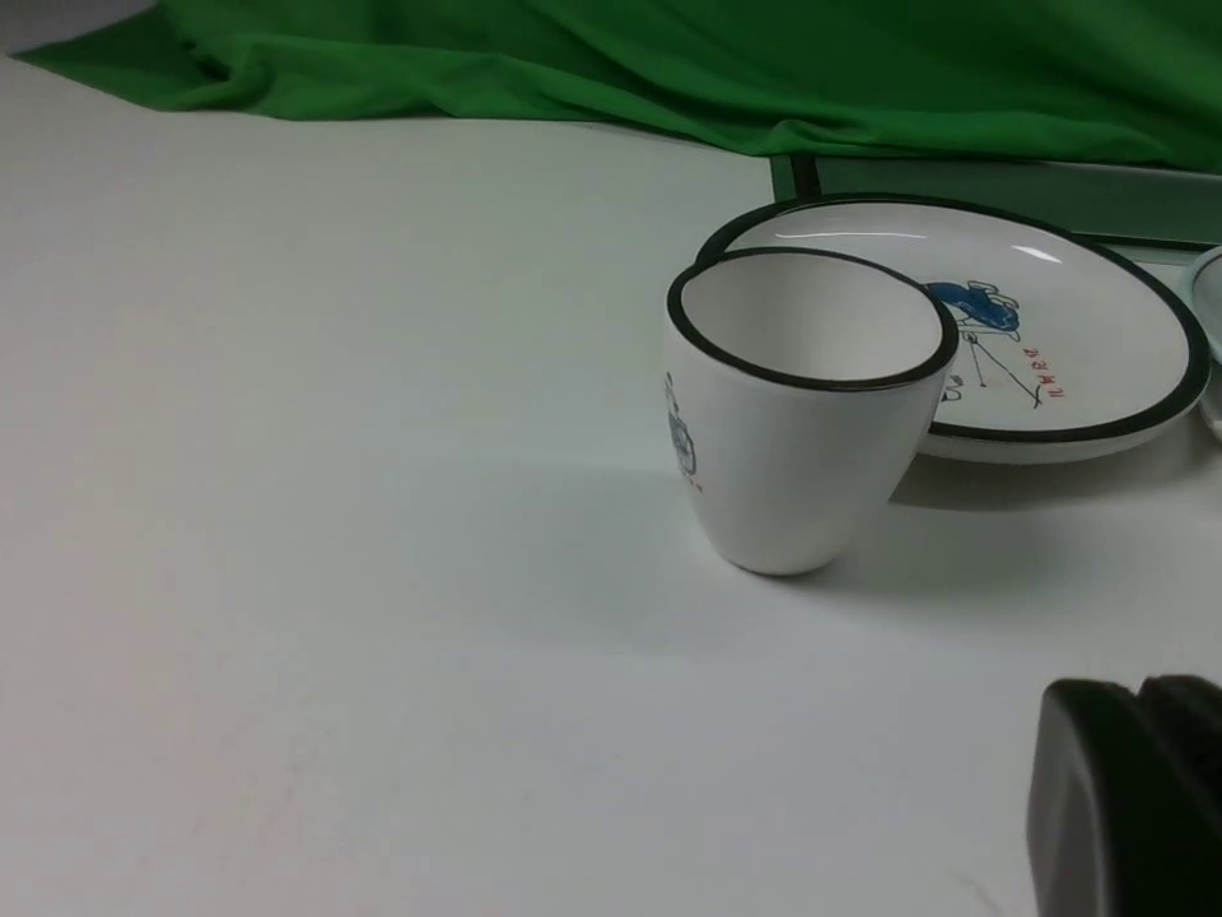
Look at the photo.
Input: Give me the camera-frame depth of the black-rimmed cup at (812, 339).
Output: That's 0.336 meters.
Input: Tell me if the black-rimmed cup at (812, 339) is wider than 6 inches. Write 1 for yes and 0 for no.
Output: 0
